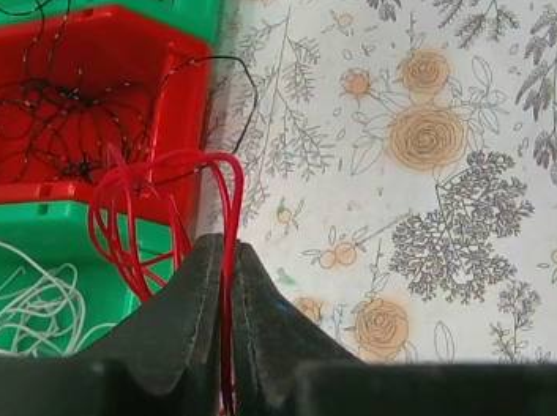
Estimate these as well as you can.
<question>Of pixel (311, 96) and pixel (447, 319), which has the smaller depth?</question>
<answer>Pixel (447, 319).</answer>
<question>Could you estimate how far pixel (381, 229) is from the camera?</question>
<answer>~13.0 inches.</answer>
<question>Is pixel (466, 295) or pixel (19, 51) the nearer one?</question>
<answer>Pixel (466, 295).</answer>
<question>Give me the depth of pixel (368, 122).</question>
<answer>~14.0 inches.</answer>
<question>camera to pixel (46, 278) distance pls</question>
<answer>~13.0 inches.</answer>
